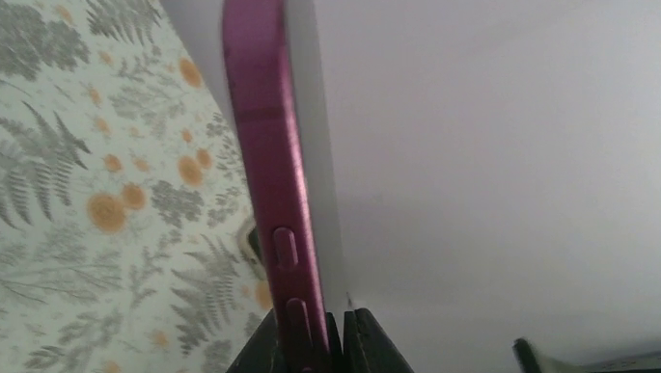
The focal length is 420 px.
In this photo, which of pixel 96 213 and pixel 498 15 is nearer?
pixel 96 213

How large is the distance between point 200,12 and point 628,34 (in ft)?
2.013

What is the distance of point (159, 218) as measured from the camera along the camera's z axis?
44.9 centimetres

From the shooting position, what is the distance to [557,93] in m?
0.600

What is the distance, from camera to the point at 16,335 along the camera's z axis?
0.287 metres

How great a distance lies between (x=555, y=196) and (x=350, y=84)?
35.9 centimetres

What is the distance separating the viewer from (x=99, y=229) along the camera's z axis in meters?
0.377

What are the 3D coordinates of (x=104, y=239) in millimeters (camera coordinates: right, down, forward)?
(-210, 49, 379)

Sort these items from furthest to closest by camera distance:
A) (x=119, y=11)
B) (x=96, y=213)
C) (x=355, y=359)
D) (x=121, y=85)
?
(x=119, y=11) > (x=121, y=85) > (x=96, y=213) > (x=355, y=359)

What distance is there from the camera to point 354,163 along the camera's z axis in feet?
2.287

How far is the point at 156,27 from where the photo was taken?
574 mm

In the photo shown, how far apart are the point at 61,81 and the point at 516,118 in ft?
1.921

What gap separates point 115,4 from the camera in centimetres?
51.3

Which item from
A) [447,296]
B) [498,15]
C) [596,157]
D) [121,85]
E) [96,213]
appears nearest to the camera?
[96,213]

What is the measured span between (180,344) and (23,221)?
186mm

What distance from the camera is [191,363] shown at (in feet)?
1.370

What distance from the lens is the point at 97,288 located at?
0.355 meters

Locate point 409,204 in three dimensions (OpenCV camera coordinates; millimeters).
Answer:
(131, 30, 705)

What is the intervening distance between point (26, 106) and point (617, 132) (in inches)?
28.31

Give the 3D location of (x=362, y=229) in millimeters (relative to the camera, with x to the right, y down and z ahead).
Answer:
(55, 76, 739)

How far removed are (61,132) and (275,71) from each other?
16.06 inches

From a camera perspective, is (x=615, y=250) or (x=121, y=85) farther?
(x=615, y=250)

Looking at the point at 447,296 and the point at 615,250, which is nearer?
the point at 615,250
